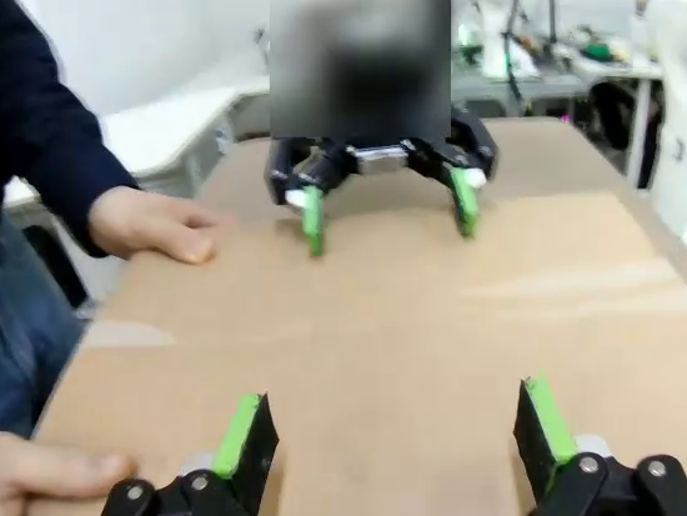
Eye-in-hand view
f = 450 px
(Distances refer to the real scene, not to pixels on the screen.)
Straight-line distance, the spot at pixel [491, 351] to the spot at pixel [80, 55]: 177.7 centimetres.
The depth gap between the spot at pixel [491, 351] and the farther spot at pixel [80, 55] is 118.8 centimetres.
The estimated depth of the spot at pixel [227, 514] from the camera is 8.6 centimetres.
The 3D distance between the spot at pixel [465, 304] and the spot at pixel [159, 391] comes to 15.6 centimetres.
